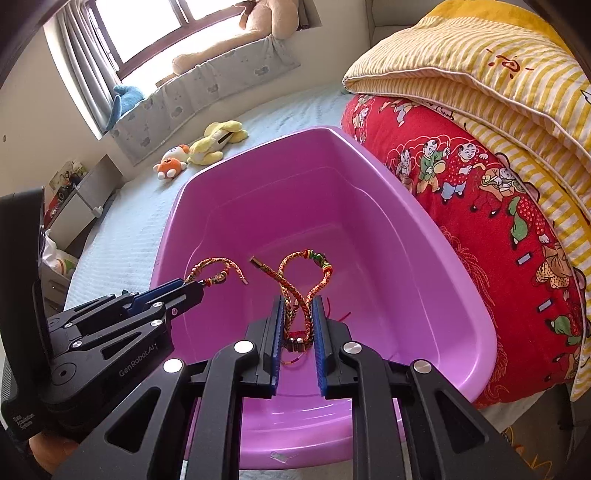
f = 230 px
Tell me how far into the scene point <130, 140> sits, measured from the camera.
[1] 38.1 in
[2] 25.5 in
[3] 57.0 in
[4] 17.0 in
1
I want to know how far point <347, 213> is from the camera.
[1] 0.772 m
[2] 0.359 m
2
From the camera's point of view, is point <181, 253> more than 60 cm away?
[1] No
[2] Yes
1
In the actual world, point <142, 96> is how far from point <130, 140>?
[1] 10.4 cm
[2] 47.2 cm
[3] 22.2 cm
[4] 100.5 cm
2
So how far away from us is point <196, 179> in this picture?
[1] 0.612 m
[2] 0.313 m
2
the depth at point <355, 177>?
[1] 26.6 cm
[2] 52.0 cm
1
